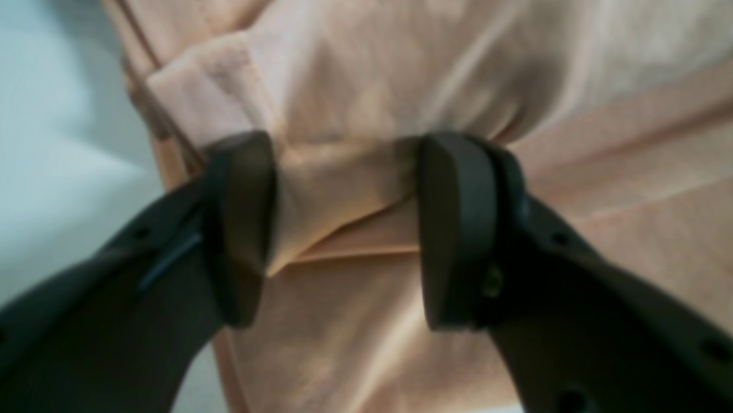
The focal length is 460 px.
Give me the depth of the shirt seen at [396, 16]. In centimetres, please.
The shirt seen at [396, 16] sits about 10.4 centimetres away.

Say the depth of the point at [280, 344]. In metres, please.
Depth: 0.117 metres.

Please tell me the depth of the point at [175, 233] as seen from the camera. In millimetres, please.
The camera is 82 millimetres from the point at [175, 233].

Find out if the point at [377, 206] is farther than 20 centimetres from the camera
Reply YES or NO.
NO

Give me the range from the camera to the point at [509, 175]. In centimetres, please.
It's roughly 8.7 centimetres from the lens.

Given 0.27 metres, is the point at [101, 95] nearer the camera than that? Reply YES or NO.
YES

